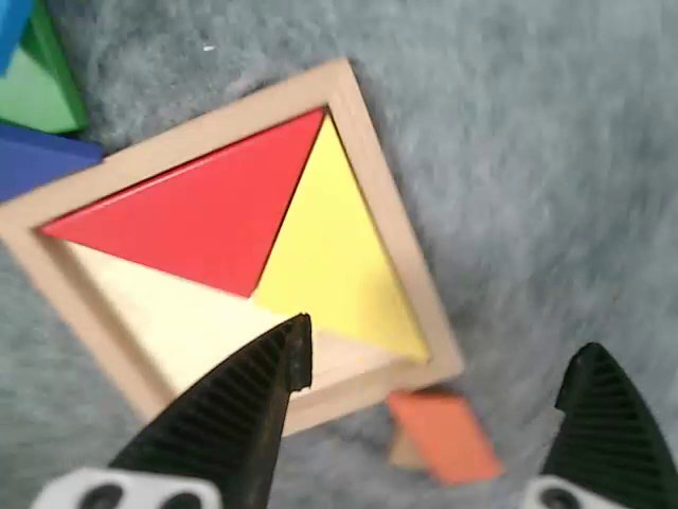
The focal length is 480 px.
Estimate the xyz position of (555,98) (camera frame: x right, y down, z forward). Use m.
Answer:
(0.078, -0.053, 0.170)

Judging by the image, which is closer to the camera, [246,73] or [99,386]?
[246,73]

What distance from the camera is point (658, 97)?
0.572 feet

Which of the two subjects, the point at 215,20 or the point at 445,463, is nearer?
the point at 215,20

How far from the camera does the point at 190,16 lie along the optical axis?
152 millimetres

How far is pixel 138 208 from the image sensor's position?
16.1 centimetres

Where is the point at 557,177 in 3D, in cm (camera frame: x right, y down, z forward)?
(8.5, -2.7, 18.3)

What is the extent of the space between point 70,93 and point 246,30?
58 mm

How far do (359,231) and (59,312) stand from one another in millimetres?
112

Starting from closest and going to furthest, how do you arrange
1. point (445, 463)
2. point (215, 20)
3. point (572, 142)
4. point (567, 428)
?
point (567, 428) → point (215, 20) → point (572, 142) → point (445, 463)

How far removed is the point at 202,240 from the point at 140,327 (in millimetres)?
46

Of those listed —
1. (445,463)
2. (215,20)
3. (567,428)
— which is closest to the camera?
(567,428)

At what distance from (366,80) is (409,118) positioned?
0.066ft

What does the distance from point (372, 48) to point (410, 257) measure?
0.239 feet

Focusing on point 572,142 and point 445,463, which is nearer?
point 572,142

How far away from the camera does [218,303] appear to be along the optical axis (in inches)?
7.23

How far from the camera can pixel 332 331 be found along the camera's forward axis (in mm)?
191

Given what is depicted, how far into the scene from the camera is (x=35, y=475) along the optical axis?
213 mm

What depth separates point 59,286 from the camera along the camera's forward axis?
6.78 inches

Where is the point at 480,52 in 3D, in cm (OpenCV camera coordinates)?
(4.9, -6.6, 16.2)

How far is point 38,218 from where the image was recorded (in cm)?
16.0

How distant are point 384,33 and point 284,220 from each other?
0.070 metres

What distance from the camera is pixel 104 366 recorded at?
0.184 meters
